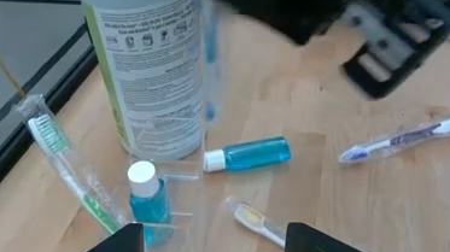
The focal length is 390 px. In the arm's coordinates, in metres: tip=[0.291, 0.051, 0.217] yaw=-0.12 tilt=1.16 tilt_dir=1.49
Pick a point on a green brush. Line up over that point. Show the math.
Green brush: at (68, 166)
Where the gripper would land: below the image
Error right in the image ≈ -0.093 m
Error up in the image ≈ 0.128 m
Image right, in the arm's axes = (cos(yaw), sin(yaw)) = (cos(-0.12), sin(-0.12)) = (0.993, -0.120)
Image up, in the arm's axes = (-sin(yaw), cos(yaw)) = (0.120, 0.993)
Move = error right · image right + error up · image up = -0.093 · (0.993, -0.120) + 0.128 · (0.120, 0.993) = (-0.077, 0.138) m
Goal = tip + move = (0.291, 0.051) + (-0.077, 0.138) = (0.214, 0.189) m
Distance to move = √((-0.077)² + 0.138²) = 0.158 m
Lined up before the move (within 0.02 m)? 0.158 ≥ 0.02, so no
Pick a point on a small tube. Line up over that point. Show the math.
Small tube: at (146, 197)
Where the gripper would land: below the image
Error right in the image ≈ -0.047 m
Error up in the image ≈ 0.139 m
Image right, in the arm's axes = (cos(yaw), sin(yaw)) = (cos(-0.12), sin(-0.12)) = (0.993, -0.120)
Image up, in the arm's axes = (-sin(yaw), cos(yaw)) = (0.120, 0.993)
Move = error right · image right + error up · image up = -0.047 · (0.993, -0.120) + 0.139 · (0.120, 0.993) = (-0.030, 0.144) m
Goal = tip + move = (0.291, 0.051) + (-0.030, 0.144) = (0.261, 0.195) m
Distance to move = √((-0.030)² + 0.144²) = 0.147 m
Lined up before the move (within 0.02 m)? 0.147 ≥ 0.02, so no
